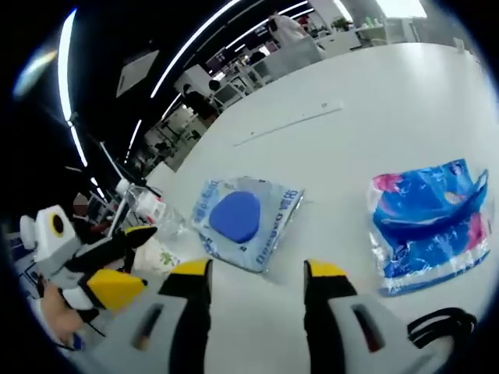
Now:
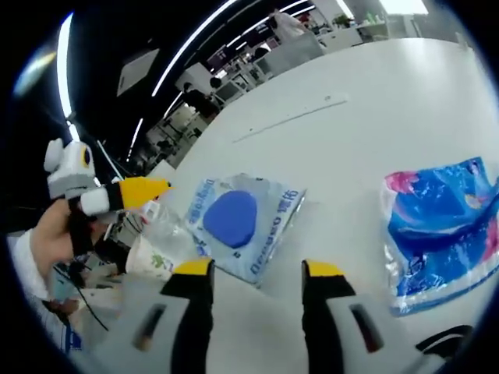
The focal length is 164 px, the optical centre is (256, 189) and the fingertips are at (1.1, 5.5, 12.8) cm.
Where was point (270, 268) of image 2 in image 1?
[274, 258]
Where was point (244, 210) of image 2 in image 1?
[248, 209]
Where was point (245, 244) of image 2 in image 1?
[250, 239]
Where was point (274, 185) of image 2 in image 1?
[275, 187]
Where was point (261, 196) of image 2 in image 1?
[264, 196]
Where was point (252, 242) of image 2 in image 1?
[256, 237]
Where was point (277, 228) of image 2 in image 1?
[279, 223]
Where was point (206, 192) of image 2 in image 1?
[210, 192]
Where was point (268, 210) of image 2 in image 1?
[271, 209]
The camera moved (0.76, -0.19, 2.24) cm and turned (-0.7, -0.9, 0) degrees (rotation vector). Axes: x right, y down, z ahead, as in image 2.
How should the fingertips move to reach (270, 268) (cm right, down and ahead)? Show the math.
In image 1: (274, 258)
Lens distortion: too large to triangulate
Depth by eye ≈ 14.5 cm
Right of the camera ≈ 1.3 cm
Down from the camera ≈ 7.6 cm
From the fingertips = (right, down, depth) − fingertips = (1.3, 7.6, 14.5) − (1.1, 5.5, 12.8) = (0.2, 2.1, 1.7) cm
Would closing now pinch that exact spot? no
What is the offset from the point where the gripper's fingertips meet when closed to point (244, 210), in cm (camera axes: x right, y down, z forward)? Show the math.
In image 1: (248, 209)
Lens distortion: small
Corrected for the turn = (248, 209) rotated by (0.7, 0.9, 0) degrees = (251, 207)
Parallax in x = 251 − 244 = 7 px, too small to triangulate
Depth by eye ≈ 20.1 cm
Right of the camera = (x − centre x) × depth ÷ focal length = (244 − 256) × 20.1 ÷ 164 = -1.5 cm
Down from the camera = (y − centre y) × depth ÷ focal length = (210 − 189) × 20.1 ÷ 164 = 2.6 cm
From the fingertips = (right, down, depth) − fingertips = (-1.5, 2.6, 20.1) − (1.1, 5.5, 12.8) = (-2.6, -2.9, 7.3) cm
Would closing now pinch that exact spot? no
